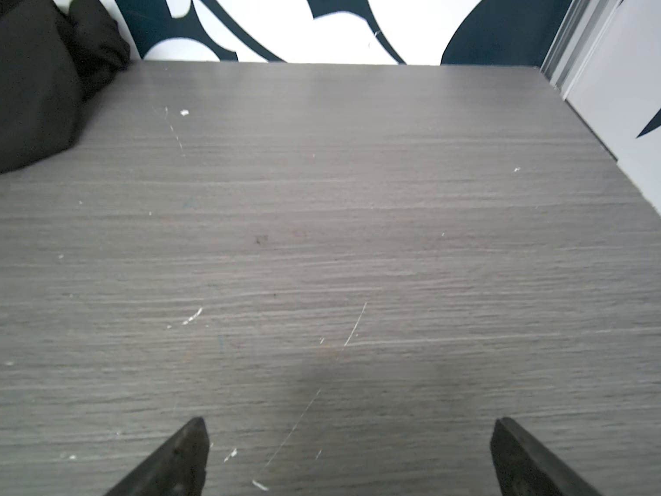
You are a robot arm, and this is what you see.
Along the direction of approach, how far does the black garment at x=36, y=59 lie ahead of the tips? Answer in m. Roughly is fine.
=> approx. 0.22 m
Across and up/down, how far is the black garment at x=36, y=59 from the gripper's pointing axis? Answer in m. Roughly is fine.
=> left 0.25 m, up 0.12 m
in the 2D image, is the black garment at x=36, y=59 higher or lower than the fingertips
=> higher
